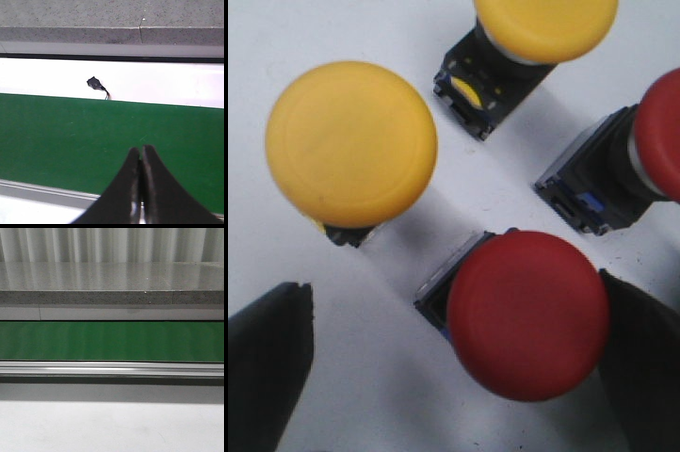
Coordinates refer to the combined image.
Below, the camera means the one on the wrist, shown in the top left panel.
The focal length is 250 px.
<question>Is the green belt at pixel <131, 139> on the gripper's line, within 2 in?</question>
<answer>no</answer>
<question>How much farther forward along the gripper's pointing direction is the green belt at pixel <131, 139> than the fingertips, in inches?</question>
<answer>8.0</answer>
